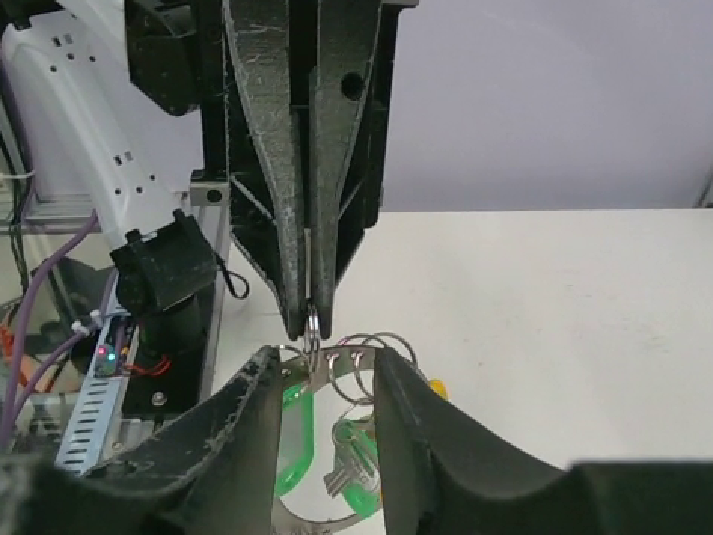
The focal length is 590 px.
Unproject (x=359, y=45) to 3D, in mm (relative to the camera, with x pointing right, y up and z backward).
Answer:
(1, 71, -192)

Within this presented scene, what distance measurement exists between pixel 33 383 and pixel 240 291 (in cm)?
23.8

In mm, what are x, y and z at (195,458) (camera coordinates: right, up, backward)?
(-22, -26, -77)

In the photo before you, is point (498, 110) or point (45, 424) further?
point (498, 110)

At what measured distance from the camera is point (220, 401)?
102 mm

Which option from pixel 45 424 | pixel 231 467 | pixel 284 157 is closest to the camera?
pixel 231 467

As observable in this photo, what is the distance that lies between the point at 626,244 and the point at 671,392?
26.1 cm

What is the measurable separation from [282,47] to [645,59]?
2.469ft

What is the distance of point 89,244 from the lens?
2.520ft

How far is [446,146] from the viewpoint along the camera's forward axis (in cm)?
84.3

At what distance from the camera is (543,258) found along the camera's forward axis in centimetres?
75.8

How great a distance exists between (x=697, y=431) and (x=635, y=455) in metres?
0.075

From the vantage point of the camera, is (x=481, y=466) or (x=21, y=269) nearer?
(x=481, y=466)

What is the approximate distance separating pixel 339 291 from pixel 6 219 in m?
0.480

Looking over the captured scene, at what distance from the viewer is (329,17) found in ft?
0.621

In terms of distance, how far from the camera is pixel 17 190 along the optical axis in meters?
0.790

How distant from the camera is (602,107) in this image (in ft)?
2.712

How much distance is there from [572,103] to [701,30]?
17.3cm

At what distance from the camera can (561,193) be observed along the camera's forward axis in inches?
35.73

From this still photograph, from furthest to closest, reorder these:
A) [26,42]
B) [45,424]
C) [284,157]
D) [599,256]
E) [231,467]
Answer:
1. [599,256]
2. [45,424]
3. [26,42]
4. [284,157]
5. [231,467]

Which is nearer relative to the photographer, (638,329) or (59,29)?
(59,29)

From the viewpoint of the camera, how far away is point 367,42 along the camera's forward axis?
0.632 ft

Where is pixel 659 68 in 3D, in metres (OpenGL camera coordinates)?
(0.402, 0.264, -0.799)
